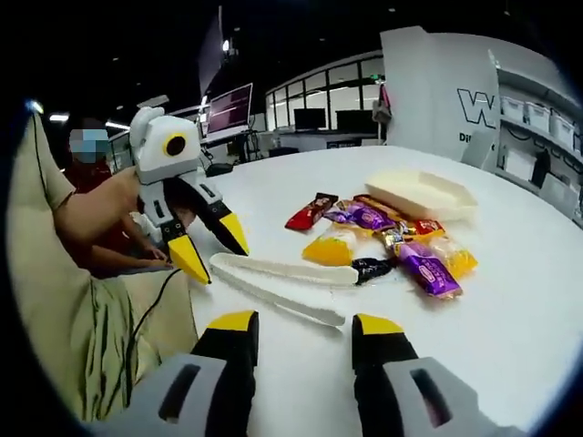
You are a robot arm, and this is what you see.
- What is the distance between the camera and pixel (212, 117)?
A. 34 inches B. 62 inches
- A.
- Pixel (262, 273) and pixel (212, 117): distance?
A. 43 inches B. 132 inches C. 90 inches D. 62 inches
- A.
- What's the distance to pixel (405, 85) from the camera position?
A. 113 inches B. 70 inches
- B.
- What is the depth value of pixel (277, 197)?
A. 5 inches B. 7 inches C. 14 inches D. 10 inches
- C.
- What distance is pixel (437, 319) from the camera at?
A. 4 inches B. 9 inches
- A.
